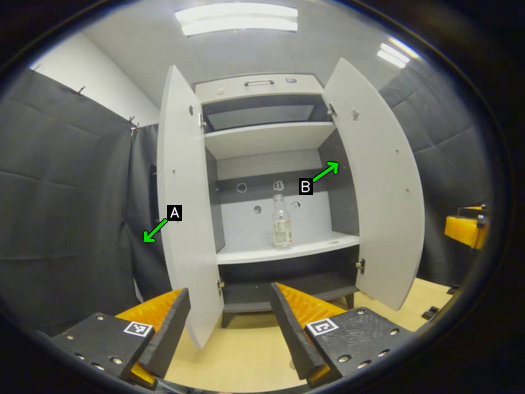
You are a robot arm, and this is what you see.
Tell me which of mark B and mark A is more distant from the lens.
Mark A.
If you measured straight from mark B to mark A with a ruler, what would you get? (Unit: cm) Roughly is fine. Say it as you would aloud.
One hundred eighteen centimetres.
